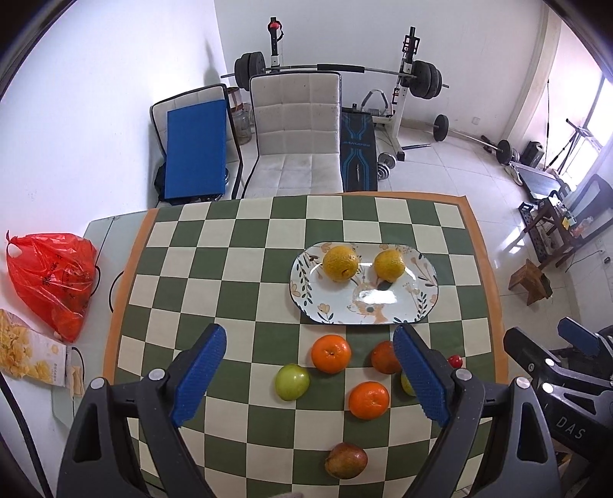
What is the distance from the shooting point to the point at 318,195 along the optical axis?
1.767ft

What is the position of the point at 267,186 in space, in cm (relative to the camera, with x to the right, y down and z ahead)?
(-17.5, -31.7, 97.0)

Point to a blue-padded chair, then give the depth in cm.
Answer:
[194, 151], 86.0 cm

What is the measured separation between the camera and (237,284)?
1.444 feet

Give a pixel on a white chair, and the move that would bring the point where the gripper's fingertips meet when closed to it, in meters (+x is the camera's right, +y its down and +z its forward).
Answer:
[297,130], offset (-0.051, -0.642, 0.855)

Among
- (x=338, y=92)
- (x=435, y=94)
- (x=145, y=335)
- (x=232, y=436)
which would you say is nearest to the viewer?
(x=232, y=436)

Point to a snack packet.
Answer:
(27,354)

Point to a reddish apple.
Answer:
[346,461]

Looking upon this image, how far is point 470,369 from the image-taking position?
339 millimetres

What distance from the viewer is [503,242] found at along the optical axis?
132.0 centimetres

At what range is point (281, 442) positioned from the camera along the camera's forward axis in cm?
30.2

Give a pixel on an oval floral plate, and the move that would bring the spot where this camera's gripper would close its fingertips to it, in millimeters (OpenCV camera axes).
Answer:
[422,303], offset (211, 45, 266)

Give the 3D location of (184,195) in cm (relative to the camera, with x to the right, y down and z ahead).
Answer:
(-54.9, -28.3, 90.7)

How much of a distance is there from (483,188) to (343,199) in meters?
1.88

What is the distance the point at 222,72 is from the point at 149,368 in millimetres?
2147

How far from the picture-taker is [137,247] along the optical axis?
488mm

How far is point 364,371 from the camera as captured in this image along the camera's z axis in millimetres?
358

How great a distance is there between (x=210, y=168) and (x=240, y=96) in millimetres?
1250

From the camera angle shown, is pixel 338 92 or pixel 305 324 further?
pixel 338 92

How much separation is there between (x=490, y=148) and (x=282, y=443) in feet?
10.16

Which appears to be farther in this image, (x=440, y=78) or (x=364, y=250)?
(x=440, y=78)

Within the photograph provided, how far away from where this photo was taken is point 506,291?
1.14 m

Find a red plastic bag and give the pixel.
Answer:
(54, 276)
